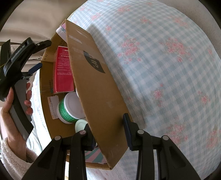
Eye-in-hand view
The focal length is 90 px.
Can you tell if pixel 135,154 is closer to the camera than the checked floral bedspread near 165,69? no
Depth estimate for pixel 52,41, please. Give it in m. 0.203 meters
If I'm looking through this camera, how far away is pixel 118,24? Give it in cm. 26.3 centimeters
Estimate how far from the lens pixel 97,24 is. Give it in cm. 31.3 centimeters
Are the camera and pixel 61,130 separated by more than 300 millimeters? no
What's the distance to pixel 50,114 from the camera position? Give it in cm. 19.2 centimeters
